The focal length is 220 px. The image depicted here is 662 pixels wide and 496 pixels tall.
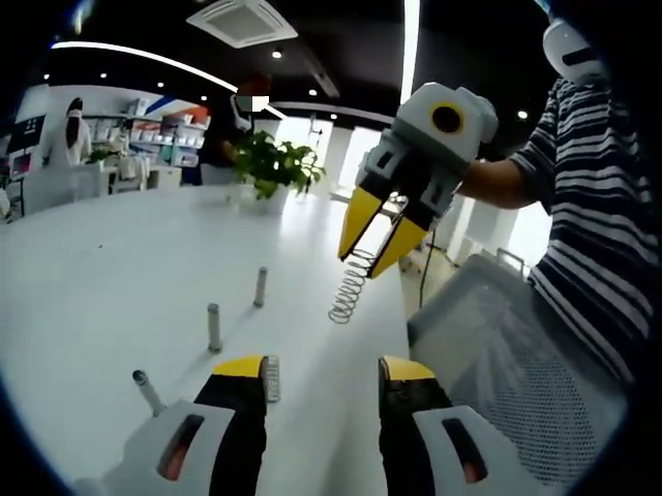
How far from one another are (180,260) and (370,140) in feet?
16.427

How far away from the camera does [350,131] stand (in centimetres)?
449.0

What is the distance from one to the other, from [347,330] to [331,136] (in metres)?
5.220

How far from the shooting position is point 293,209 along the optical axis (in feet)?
3.512

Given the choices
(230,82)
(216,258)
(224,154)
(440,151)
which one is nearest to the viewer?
(440,151)

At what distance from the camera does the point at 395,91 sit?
3.021m

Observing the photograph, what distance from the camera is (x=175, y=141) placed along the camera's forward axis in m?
2.854

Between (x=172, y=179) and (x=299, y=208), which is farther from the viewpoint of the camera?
(x=172, y=179)

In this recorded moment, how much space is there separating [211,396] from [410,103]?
0.727 feet

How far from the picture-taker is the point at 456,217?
13.971 feet

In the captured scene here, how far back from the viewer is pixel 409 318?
14.54 inches

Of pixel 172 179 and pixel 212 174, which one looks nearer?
pixel 212 174

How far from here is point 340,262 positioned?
53.6cm

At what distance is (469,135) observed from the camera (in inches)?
4.98

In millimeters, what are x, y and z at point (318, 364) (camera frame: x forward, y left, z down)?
(223, 11, 121)

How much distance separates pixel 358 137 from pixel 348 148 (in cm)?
35.4

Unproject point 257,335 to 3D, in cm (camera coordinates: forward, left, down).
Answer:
(24.0, 8.4, 9.5)
